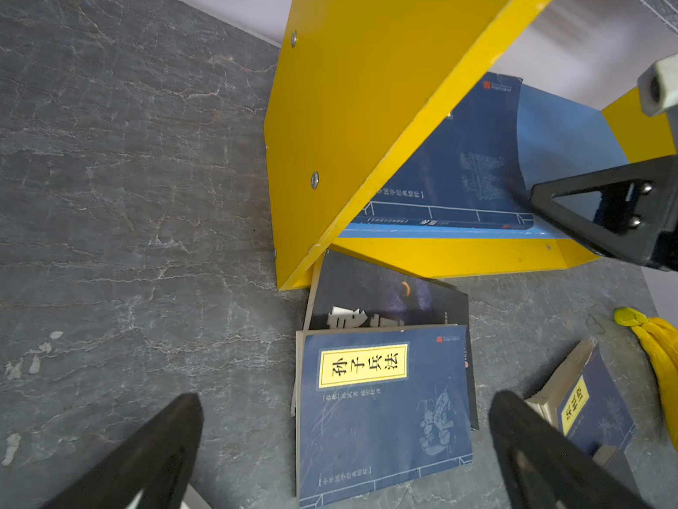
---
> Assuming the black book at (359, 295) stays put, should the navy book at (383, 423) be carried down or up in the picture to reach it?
Up
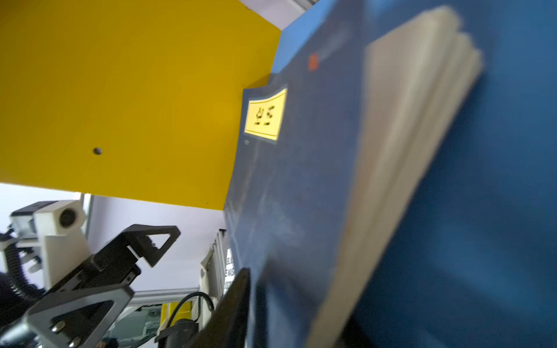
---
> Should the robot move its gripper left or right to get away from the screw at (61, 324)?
Right
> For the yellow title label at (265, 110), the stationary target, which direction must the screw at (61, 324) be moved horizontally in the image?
Right
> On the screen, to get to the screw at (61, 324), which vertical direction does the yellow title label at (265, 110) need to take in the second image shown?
Down
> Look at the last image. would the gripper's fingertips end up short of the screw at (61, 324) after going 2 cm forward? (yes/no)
Yes
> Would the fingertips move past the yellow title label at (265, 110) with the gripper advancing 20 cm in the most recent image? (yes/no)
Yes
